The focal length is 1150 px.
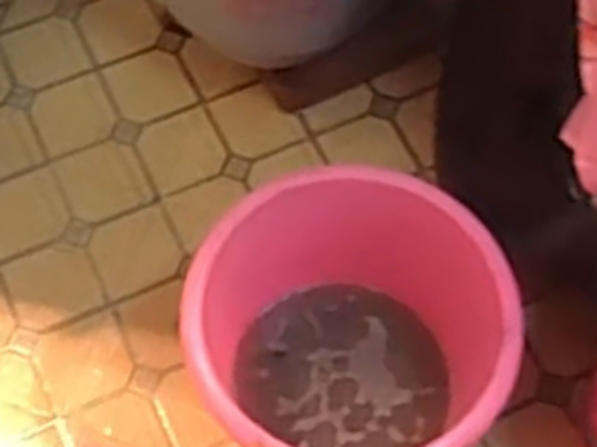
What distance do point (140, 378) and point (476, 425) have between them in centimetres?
45.7

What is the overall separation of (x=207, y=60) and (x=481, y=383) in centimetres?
62.4

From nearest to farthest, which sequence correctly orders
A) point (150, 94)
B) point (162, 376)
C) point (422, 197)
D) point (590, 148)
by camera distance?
point (590, 148)
point (422, 197)
point (162, 376)
point (150, 94)

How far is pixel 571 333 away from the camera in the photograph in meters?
1.374

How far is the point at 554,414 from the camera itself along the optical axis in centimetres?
135.7

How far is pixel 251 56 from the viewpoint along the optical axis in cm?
140.6

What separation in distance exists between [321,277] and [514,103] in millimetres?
349

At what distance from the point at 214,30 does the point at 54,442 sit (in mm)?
508

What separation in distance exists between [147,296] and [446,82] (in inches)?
18.31

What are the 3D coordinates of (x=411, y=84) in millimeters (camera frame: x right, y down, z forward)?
(154, -190, 1555)

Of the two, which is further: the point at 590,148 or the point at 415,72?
the point at 415,72

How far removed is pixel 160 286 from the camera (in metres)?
1.414

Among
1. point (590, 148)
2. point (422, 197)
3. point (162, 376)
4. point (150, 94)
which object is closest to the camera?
point (590, 148)

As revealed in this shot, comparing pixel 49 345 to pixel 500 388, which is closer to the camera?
pixel 500 388

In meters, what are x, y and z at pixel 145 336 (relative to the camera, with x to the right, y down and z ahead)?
(-0.184, 0.136, 1.384)

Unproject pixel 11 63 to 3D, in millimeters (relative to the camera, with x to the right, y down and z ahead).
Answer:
(-388, -217, 1549)

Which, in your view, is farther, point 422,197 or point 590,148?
point 422,197

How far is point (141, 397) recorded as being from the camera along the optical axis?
134.4 cm

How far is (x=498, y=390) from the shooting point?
1073 millimetres

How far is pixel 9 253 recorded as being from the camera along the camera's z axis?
1.433 metres

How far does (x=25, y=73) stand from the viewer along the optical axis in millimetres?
1547

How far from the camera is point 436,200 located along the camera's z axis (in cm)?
112.8

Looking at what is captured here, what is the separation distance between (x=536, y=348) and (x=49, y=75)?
73.4 centimetres
